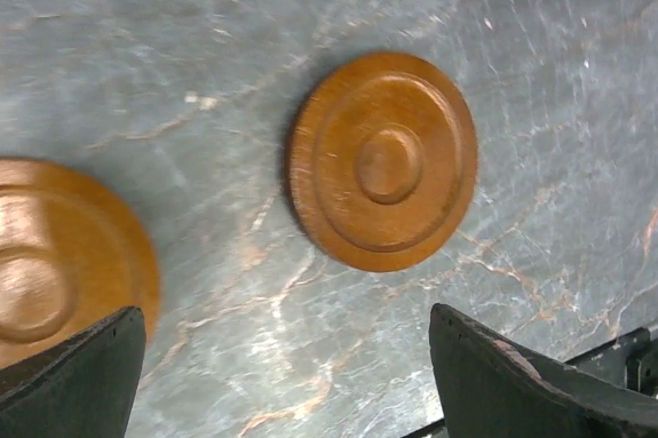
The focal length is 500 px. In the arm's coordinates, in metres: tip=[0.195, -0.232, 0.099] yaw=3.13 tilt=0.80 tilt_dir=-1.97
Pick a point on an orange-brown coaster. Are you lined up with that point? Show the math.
Orange-brown coaster: at (381, 148)
Spot straight below the gripper: (214, 265)
Offset right in the picture ~ 0.084 m
Offset up in the picture ~ 0.056 m
Picture right, in the arm's axes = (cos(yaw), sin(yaw)) = (cos(3.13), sin(3.13)) = (-1.000, 0.012)
Picture up, in the arm's axes = (-sin(yaw), cos(yaw)) = (-0.012, -1.000)
Move = offset right * picture right + offset up * picture up = 0.084 * (-1.000, 0.012) + 0.056 * (-0.012, -1.000) = (-0.085, -0.055) m
Goal = tip + move = (0.195, -0.232) + (-0.085, -0.055) = (0.110, -0.287) m
Length of the move = sqrt((-0.085)**2 + (-0.055)**2) = 0.101 m
Lined up (within 0.02 m)? 0.101 >= 0.02, so no
